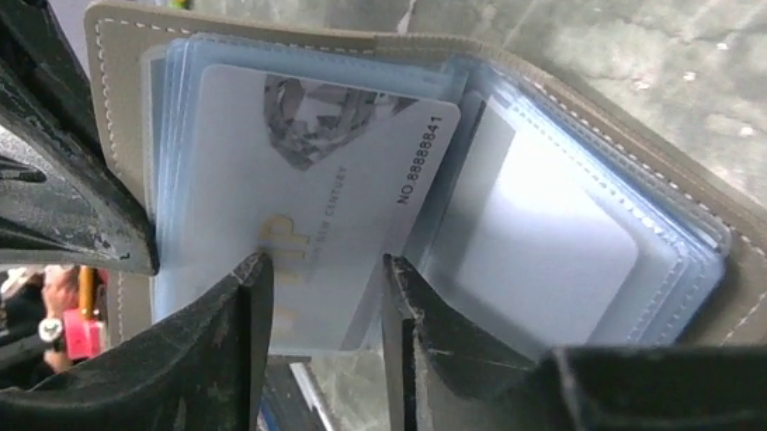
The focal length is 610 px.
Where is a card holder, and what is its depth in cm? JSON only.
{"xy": [766, 285], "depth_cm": 9.1}
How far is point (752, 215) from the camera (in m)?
0.092
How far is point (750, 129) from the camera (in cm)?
9.1
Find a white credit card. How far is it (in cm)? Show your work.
Position in the image: (315, 153)
Endpoints: (190, 189), (405, 237)
Span in the image = √((405 - 190)² + (237 - 189)²) = 220 px
Real span ≈ 5.2 cm
Distance from the camera = focal length × real span / span in the image = 610 × 5.2 / 220 = 14.4 cm
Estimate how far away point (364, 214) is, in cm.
14.5
